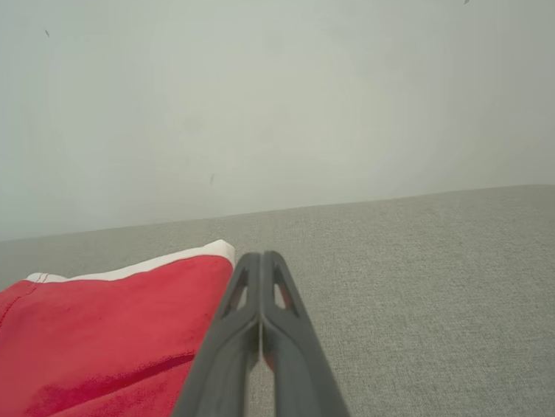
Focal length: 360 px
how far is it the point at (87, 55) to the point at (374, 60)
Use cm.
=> 40.9 cm
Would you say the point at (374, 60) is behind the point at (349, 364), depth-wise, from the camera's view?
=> Yes
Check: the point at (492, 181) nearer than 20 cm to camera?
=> No
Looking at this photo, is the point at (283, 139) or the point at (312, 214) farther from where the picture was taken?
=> The point at (283, 139)
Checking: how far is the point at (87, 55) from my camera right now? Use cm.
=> 54.2 cm
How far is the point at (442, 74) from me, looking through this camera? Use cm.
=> 52.3 cm
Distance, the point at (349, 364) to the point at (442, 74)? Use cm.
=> 45.7 cm
